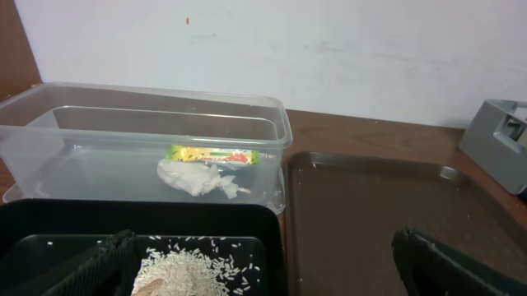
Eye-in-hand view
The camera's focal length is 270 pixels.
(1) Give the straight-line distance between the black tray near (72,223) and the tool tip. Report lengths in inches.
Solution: 10.6 inches
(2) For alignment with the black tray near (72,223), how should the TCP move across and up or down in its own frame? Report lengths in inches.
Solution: 7.8 inches left / 4.6 inches down
